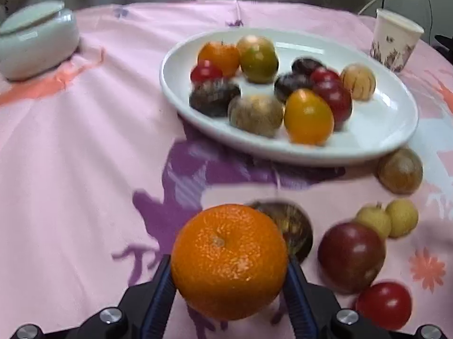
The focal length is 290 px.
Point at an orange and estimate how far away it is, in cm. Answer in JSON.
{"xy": [229, 258], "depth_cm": 9.5}
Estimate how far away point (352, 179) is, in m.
0.212
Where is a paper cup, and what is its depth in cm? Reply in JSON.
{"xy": [397, 35], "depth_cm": 29.0}
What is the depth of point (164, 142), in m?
0.225
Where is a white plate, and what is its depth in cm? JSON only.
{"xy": [384, 122], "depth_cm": 25.1}
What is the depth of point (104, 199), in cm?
18.8
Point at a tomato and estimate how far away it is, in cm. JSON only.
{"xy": [384, 303], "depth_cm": 12.4}
